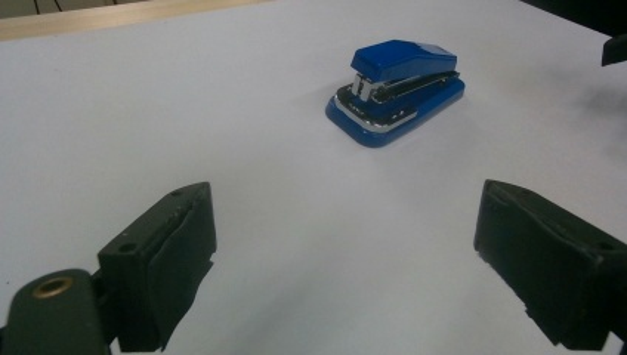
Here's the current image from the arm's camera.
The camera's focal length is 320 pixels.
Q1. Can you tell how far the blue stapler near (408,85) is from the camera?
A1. 24.7 centimeters from the camera.

